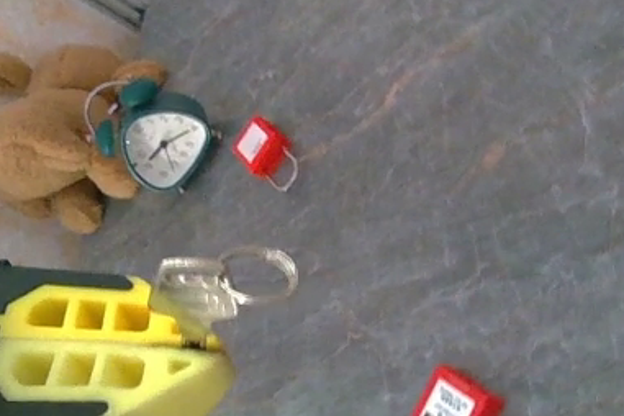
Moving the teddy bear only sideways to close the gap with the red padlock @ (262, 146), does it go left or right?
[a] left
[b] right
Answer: b
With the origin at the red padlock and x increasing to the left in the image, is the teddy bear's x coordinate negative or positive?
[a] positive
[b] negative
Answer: a
